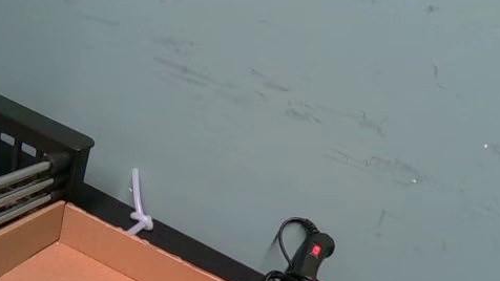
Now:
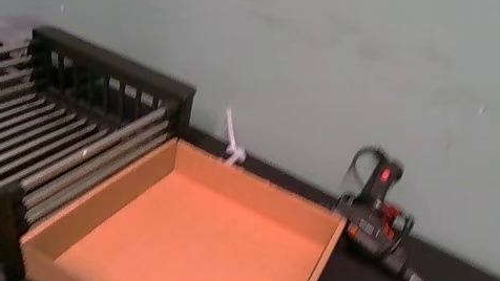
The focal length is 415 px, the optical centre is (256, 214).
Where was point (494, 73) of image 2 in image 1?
[425, 146]
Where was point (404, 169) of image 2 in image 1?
[335, 244]
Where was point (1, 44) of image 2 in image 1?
out of view
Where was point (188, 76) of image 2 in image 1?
[87, 129]
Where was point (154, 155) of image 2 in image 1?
[31, 221]
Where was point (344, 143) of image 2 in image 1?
[267, 213]
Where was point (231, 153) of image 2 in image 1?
[135, 221]
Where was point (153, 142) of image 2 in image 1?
[32, 204]
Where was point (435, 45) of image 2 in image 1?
[366, 113]
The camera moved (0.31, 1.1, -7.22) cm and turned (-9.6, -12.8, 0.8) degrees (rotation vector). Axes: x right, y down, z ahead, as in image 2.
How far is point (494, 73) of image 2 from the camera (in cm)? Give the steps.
Match in image 1: (425, 146)
Lens distortion: small
Without the rotation = (425, 146) rotated by (9.6, 12.8, -0.8) degrees = (556, 53)
Shift in x = 556 - 494 = 62 px
Pixels from centre = 556 - 256 = 300 px
Depth = (focal length * move right - pixels from centre * move ahead) / shift = (415 * 0.31 - 300 * (-7.22)) / 62 = (128.65 - (-2166)) / 62 = 2294.65 / 62 = 37.0 cm
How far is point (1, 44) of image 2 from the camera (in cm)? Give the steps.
Match in image 1: out of view, so can't triangulate
Depth: about 52.9 cm
